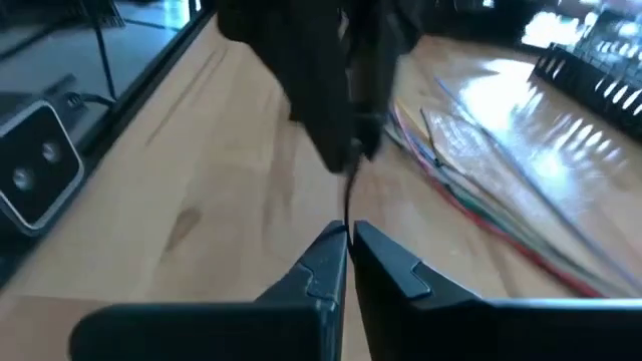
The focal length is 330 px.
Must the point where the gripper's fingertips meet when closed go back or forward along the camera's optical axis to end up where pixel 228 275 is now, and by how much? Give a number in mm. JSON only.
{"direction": "forward", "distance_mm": 41}

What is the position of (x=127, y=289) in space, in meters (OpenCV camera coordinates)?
(-0.082, 0.046, 0.137)

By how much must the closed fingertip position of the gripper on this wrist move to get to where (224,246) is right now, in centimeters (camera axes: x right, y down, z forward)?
(-5.9, 1.4, 5.2)

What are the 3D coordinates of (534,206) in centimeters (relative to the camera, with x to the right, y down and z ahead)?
(15.5, 1.8, 23.4)

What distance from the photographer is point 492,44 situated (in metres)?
0.522

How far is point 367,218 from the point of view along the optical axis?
0.194 metres

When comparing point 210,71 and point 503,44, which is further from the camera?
point 503,44

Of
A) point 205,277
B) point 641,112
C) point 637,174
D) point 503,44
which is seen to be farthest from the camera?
point 503,44

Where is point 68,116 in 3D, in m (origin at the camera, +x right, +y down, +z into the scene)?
(-0.131, -0.034, 0.167)

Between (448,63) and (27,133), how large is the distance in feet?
1.419

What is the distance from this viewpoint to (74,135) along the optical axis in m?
0.180

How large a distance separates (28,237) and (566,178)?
355 millimetres

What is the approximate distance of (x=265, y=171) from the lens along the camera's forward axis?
0.207m

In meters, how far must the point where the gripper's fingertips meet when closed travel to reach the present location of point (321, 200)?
0.089

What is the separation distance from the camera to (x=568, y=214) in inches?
9.23

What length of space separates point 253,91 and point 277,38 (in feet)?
0.612

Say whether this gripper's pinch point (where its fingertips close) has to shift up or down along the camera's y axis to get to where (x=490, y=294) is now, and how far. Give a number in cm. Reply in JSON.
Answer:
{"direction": "down", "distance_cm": 4.1}

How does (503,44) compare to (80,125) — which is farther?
(503,44)

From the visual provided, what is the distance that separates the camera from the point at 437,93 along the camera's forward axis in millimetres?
347

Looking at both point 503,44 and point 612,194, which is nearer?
point 612,194

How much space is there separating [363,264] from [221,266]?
9.1cm

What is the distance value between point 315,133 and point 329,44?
0.022 metres

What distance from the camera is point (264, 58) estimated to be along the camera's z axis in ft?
0.372

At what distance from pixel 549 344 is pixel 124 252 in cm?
16.3

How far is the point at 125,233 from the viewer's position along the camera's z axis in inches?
6.14

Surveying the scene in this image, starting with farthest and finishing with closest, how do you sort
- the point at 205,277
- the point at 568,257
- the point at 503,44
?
1. the point at 503,44
2. the point at 568,257
3. the point at 205,277

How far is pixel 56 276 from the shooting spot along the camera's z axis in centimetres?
13.5
